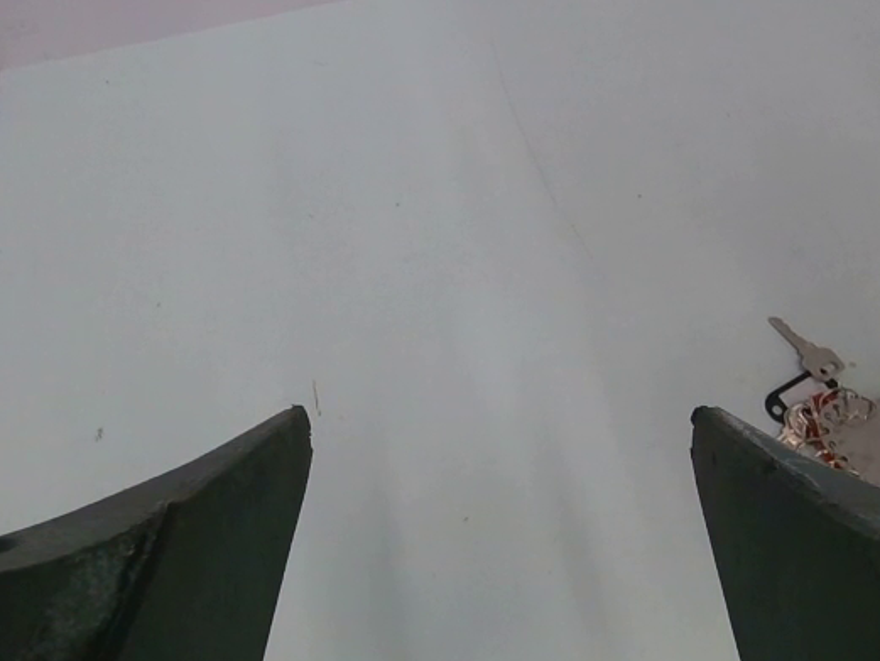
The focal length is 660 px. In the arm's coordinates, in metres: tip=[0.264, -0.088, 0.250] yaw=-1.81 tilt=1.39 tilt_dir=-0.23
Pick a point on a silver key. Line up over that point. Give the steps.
Silver key: pixel (821, 362)
Where the gripper would land: (529, 591)
Gap right in the picture ~ 0.186 m
Gap up in the picture ~ 0.133 m
Picture right, in the arm's axes = (cos(yaw), sin(yaw)) = (cos(-1.81), sin(-1.81)) = (-0.237, -0.972)
Picture up, in the arm's axes = (-sin(yaw), cos(yaw)) = (0.972, -0.237)
Move = gap right * picture right + gap up * picture up = 0.186 * (-0.237, -0.972) + 0.133 * (0.972, -0.237) = (0.085, -0.212) m
New position = tip + move = (0.264, -0.088) + (0.085, -0.212) = (0.349, -0.300) m
Distance to move = sqrt(0.085**2 + (-0.212)**2) = 0.228 m
Already lined up (within 0.02 m)? 0.228 >= 0.02, so no
